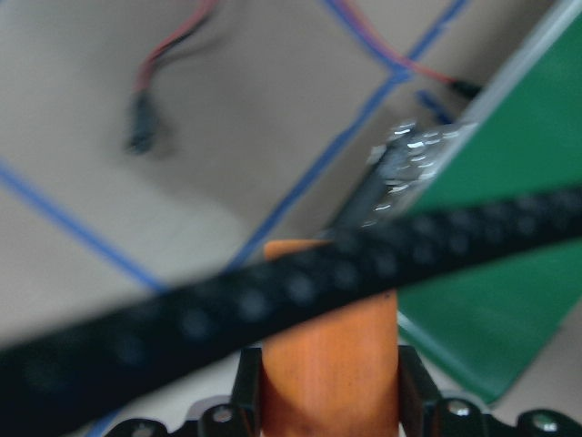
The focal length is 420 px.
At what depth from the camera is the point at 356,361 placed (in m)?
0.133

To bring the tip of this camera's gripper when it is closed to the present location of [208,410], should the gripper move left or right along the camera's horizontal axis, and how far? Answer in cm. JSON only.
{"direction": "left", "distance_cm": 3.5}

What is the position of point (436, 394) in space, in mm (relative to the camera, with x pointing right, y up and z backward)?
(41, -50, -120)

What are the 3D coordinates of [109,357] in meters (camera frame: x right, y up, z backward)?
(-0.048, -0.036, -0.110)

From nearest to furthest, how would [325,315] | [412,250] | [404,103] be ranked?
1. [325,315]
2. [412,250]
3. [404,103]

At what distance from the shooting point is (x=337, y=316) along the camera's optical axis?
13.7 centimetres

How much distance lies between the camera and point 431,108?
13.24 inches

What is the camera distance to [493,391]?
29.7 cm

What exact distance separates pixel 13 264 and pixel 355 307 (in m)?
0.272

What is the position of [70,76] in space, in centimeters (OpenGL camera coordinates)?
(-15.3, 9.8, -28.9)

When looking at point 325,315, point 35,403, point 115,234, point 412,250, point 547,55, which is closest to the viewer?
point 35,403

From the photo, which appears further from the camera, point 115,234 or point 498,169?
point 115,234

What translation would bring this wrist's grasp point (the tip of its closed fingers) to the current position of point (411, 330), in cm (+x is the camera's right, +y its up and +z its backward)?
(6.6, -1.6, -12.1)

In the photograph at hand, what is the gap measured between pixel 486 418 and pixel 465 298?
0.188m

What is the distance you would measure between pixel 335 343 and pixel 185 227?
0.209 meters

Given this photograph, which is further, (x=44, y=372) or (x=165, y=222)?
(x=165, y=222)

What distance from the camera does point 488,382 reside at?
296 millimetres

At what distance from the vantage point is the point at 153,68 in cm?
29.7

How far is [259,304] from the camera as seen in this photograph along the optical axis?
12.9cm

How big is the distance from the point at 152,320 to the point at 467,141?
22.8 cm

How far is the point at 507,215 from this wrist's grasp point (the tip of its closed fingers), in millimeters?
101

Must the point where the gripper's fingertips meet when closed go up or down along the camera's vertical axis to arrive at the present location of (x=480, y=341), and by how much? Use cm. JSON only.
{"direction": "down", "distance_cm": 2.6}

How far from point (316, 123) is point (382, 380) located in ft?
0.741

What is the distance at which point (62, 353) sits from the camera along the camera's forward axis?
0.352 feet

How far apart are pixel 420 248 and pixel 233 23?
0.227 metres

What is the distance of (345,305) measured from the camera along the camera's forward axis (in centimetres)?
13.9

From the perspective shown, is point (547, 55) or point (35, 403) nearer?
point (35, 403)
